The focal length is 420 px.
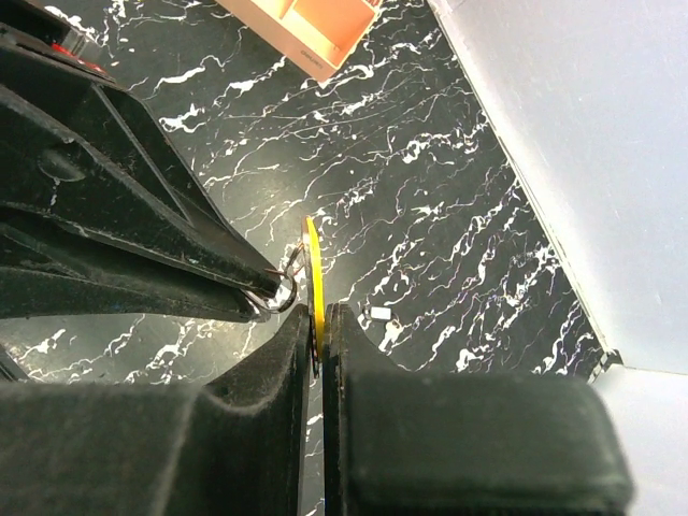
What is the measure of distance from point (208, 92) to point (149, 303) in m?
0.420

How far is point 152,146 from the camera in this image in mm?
139

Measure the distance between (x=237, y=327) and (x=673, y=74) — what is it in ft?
2.034

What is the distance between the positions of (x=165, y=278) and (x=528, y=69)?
0.685m

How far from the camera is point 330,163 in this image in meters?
0.545

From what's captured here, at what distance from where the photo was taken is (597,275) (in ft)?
2.522

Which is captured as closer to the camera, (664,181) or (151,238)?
(151,238)

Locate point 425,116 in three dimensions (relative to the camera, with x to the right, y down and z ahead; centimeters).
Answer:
(12.0, -21.7, 63.1)

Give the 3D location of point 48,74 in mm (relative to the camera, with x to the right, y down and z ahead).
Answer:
(-67, -43, 95)

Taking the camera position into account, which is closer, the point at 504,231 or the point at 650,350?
the point at 504,231

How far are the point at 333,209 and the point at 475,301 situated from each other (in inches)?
10.82

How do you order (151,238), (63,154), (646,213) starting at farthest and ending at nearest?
1. (646,213)
2. (151,238)
3. (63,154)

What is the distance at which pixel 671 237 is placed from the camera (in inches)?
25.20

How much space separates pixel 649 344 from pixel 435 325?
46.9 cm

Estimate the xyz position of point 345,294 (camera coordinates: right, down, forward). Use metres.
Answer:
(0.001, 0.041, 0.541)

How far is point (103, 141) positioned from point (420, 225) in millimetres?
525

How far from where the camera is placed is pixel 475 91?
2.261 feet

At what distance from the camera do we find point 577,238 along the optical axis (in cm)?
75.1

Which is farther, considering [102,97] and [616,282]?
[616,282]

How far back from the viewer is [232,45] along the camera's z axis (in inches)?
19.37

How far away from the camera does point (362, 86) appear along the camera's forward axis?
579 mm

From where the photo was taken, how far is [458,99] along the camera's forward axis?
0.668 m

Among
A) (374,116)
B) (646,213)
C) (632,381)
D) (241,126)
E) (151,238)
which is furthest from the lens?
(632,381)
